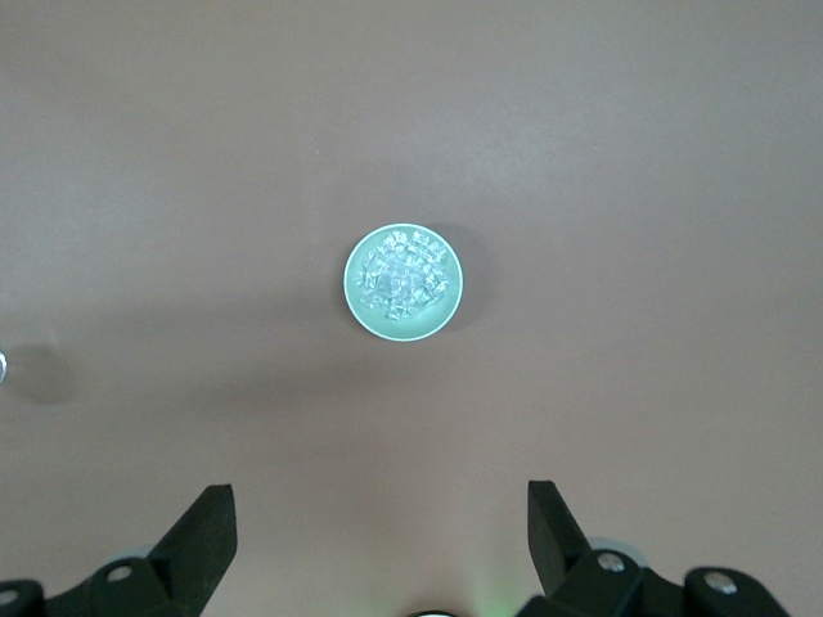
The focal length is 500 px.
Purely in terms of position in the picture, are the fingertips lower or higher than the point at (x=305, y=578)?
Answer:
Higher.
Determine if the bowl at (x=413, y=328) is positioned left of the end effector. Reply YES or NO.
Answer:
NO.
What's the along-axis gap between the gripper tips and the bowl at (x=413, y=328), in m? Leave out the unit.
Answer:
0.43
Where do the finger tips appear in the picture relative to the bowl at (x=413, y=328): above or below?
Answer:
Below.
